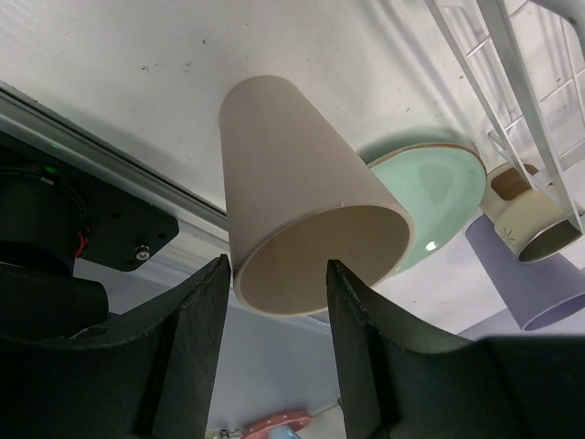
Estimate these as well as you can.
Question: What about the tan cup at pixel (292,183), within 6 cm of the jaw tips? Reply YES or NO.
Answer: YES

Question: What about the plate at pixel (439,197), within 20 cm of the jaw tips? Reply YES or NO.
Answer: NO

